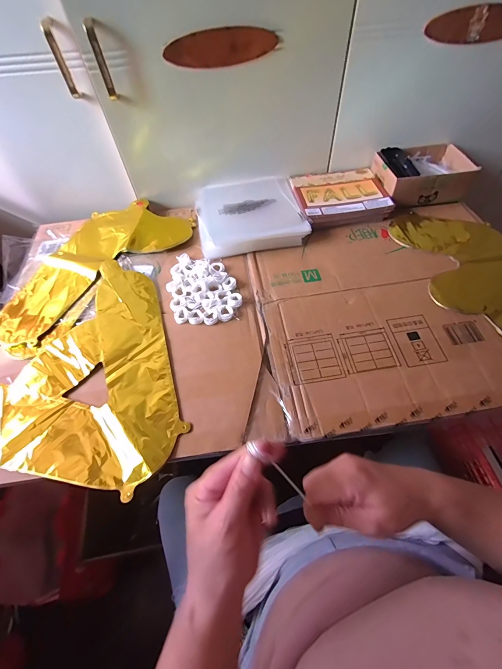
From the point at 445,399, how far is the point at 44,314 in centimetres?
69.1

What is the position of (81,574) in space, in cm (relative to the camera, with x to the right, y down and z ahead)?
(-39.5, 56.1, 70.0)

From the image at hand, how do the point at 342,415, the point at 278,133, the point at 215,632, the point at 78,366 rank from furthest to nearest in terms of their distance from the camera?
the point at 278,133
the point at 78,366
the point at 342,415
the point at 215,632

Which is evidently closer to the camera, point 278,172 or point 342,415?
point 342,415

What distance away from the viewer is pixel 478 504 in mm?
288

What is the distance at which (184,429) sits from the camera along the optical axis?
0.425 meters

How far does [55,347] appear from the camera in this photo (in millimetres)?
507

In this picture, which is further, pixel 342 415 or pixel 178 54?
pixel 178 54

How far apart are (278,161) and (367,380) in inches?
21.91

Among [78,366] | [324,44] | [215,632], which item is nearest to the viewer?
[215,632]

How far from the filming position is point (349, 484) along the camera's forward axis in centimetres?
26.7

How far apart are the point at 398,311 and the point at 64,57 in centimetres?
72.3

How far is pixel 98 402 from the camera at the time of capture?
0.454 m

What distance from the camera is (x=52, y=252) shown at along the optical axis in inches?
26.05

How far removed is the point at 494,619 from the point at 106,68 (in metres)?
0.817

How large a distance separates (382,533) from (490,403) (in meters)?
0.309

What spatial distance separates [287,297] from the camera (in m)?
0.549

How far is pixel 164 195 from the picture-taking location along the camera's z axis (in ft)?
2.329

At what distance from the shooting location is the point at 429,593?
244 mm

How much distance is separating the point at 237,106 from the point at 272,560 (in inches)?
33.18

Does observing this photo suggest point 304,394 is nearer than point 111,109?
Yes

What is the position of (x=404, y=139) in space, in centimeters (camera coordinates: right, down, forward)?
(43.4, -55.1, 84.6)

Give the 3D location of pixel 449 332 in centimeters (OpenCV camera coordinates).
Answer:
(33.4, -0.3, 50.4)
